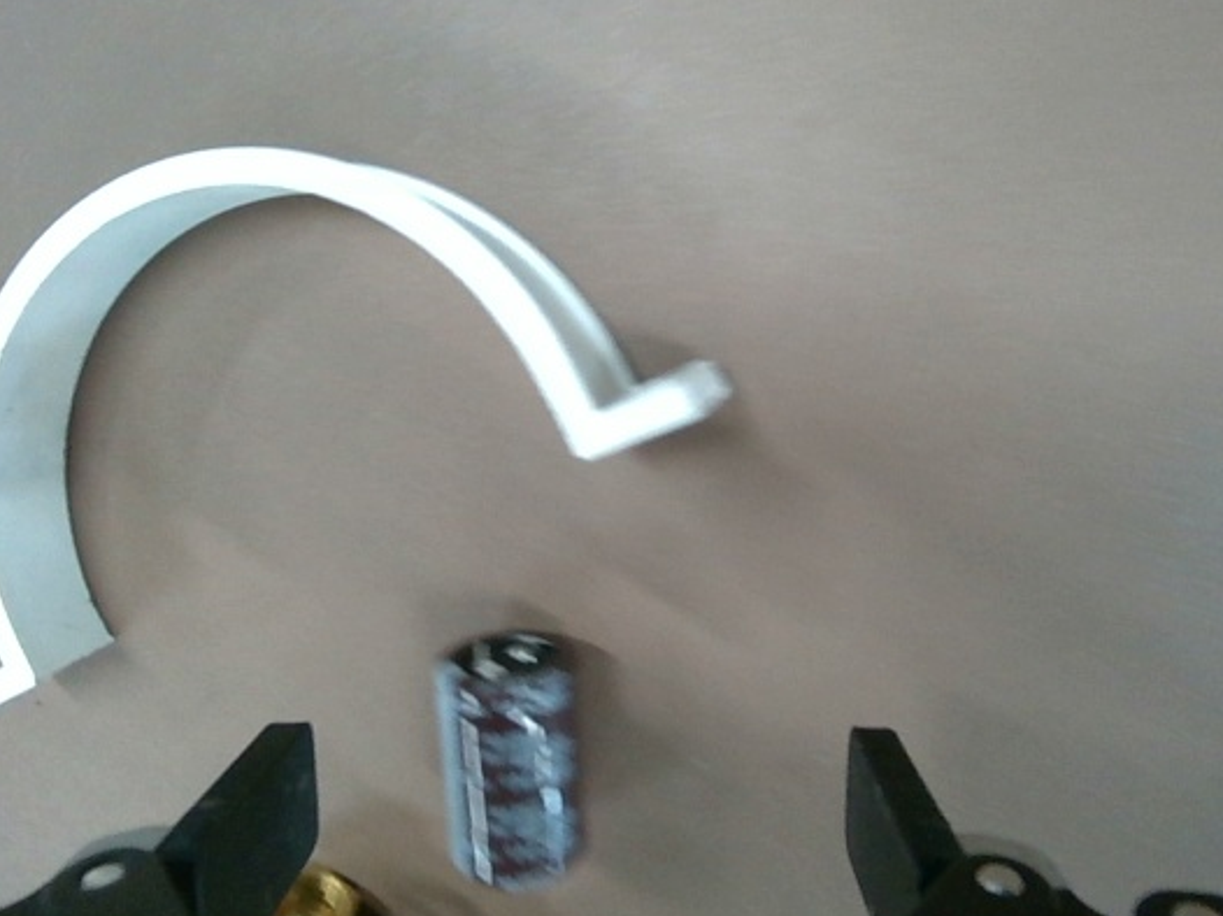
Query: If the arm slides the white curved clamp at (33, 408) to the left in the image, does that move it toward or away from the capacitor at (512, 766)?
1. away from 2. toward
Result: 1.
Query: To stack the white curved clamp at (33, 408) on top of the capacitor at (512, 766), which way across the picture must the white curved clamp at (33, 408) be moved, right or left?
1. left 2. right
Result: 2.
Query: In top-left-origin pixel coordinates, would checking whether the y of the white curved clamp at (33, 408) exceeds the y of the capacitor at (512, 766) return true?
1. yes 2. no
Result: 2.
